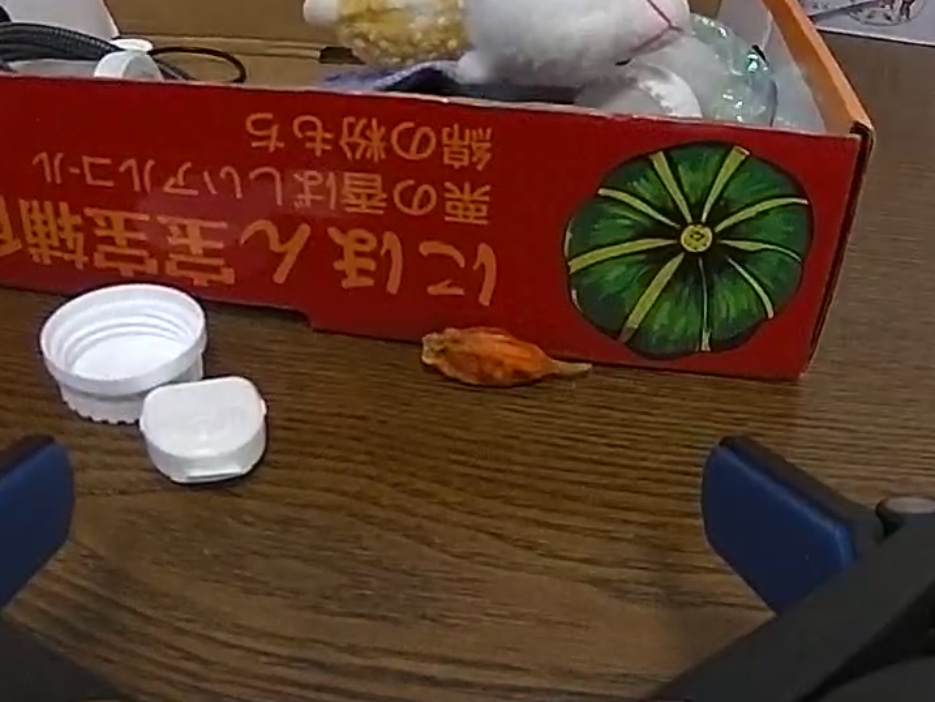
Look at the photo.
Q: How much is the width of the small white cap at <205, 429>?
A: 3 centimetres, roughly.
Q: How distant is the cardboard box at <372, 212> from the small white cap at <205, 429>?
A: Best guess: 7 centimetres.
